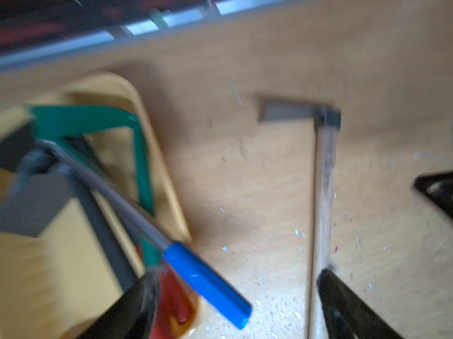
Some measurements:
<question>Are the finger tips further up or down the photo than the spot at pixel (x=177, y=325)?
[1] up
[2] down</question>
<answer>[1]</answer>
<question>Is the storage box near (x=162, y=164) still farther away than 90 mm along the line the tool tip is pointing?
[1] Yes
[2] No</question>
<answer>[1]</answer>
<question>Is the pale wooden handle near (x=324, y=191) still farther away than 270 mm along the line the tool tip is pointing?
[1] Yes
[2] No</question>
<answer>[2]</answer>
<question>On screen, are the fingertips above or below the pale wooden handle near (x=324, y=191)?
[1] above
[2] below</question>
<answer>[2]</answer>
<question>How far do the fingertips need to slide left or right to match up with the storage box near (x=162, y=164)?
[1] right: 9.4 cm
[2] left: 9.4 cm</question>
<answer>[2]</answer>
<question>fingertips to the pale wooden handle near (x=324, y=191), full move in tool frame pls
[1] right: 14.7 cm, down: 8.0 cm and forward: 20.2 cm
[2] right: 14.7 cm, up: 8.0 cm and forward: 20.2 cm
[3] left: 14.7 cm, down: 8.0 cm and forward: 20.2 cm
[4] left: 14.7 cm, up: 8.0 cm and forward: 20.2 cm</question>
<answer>[1]</answer>
